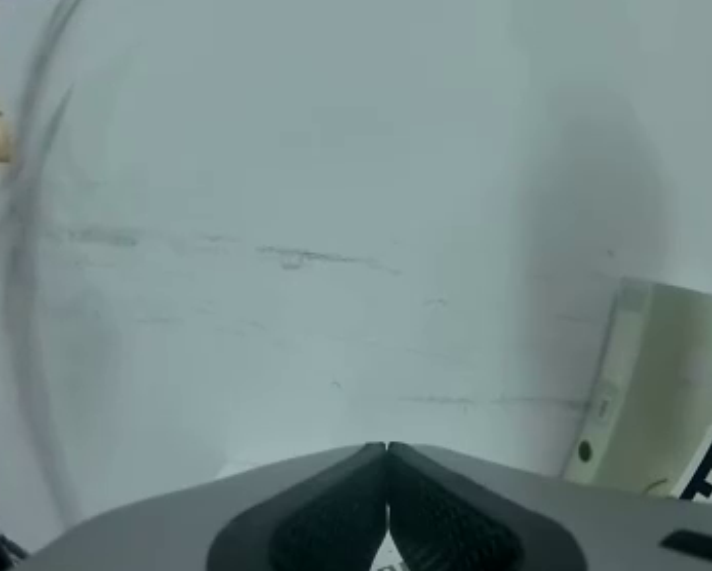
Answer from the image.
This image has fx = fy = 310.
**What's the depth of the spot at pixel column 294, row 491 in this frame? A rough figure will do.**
roughly 7cm

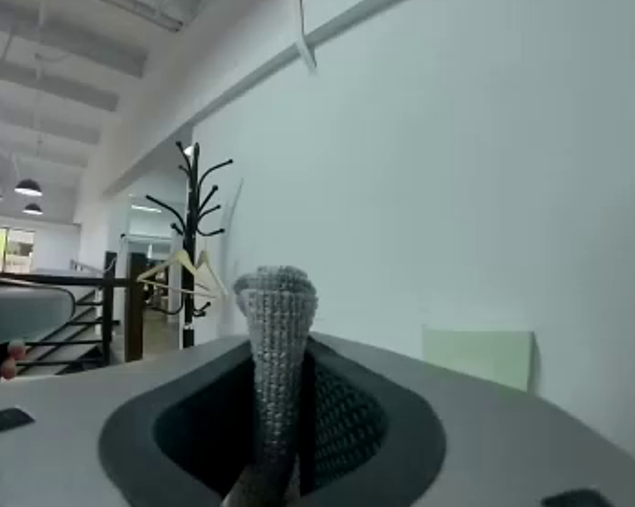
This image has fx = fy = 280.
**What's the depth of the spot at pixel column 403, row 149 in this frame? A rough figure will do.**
roughly 77cm

